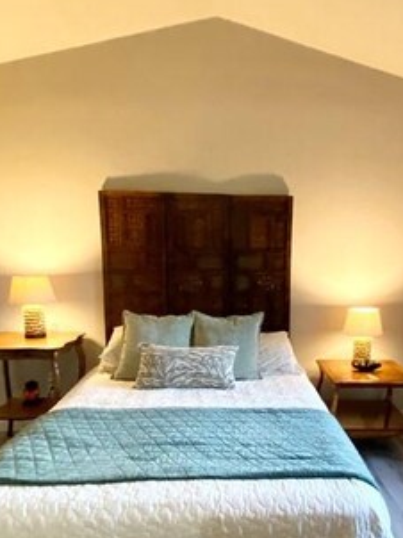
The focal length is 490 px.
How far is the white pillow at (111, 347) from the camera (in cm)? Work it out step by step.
Edges: (120, 325), (104, 372)
Physical size ~ 31.6 cm
Size in the image = sqrt((120 - 104)**2 + (372 - 325)**2) = 50 px
Distance = focal length * physical size / size in the image = 490 * 31.6 / 50 = 309.7 cm
